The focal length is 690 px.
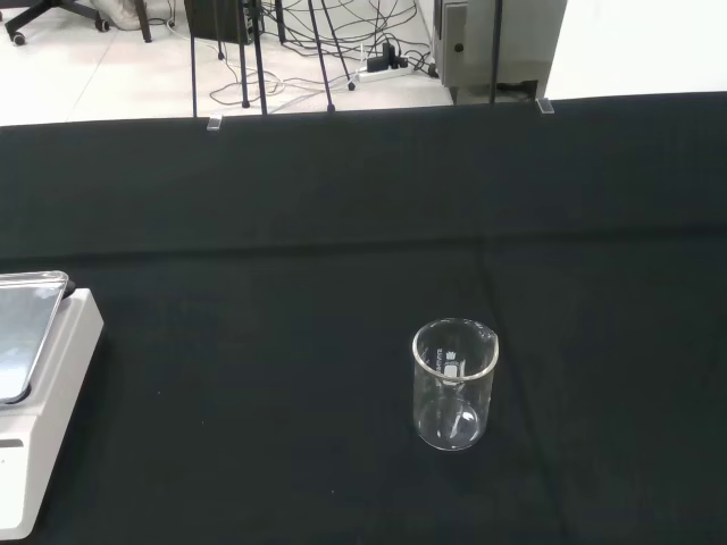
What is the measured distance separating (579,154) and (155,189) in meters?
0.566

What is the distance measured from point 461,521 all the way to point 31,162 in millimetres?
728

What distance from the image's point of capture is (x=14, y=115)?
243.5 centimetres

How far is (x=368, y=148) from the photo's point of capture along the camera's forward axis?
0.964 m

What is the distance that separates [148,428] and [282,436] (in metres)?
0.117

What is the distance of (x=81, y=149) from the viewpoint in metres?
0.954

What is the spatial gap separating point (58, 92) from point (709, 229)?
239.3cm

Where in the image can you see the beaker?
(454, 384)

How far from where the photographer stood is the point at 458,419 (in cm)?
56.4

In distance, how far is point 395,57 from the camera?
2684 millimetres

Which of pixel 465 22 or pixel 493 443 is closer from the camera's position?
pixel 493 443

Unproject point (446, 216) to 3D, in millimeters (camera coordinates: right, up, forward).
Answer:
(98, 70, 845)

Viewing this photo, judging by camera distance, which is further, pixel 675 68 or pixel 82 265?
pixel 675 68

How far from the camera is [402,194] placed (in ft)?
2.887

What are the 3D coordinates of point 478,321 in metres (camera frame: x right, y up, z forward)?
(0.114, -0.050, 0.708)

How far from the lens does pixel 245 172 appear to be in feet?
3.003

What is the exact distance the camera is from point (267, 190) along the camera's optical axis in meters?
0.884

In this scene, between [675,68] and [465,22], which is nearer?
[675,68]
